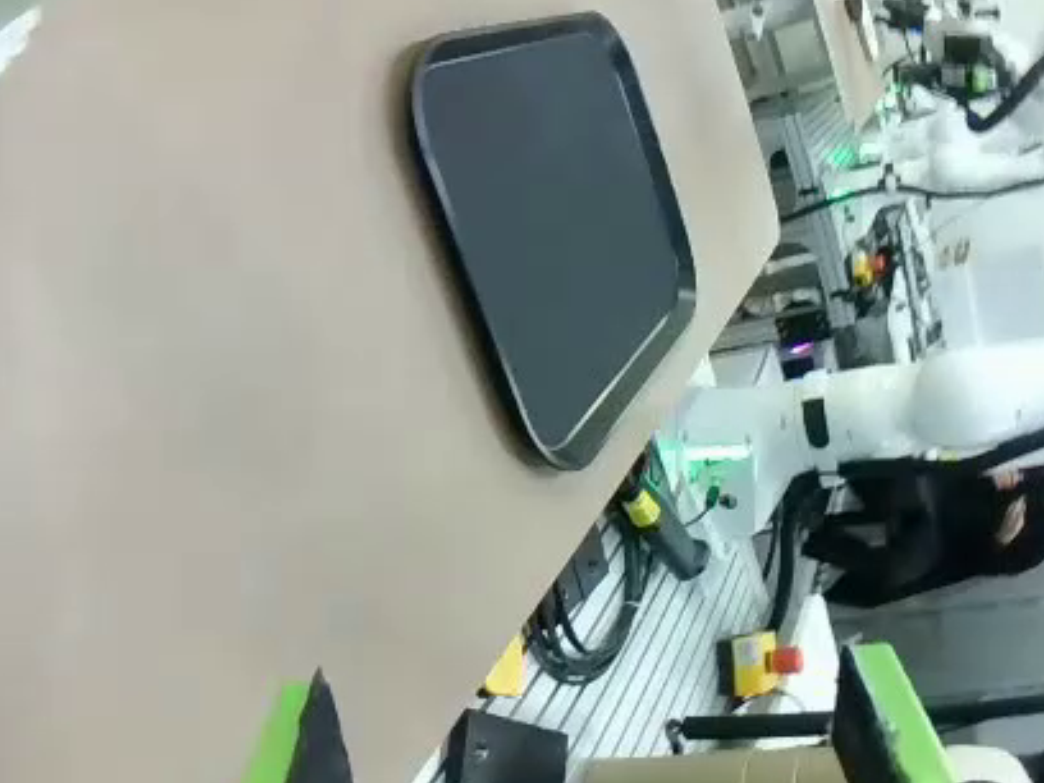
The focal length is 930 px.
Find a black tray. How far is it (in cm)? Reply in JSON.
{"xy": [538, 149], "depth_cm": 59.0}
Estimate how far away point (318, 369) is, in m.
0.382
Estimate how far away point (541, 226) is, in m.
0.577
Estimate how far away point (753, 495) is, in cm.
108.1
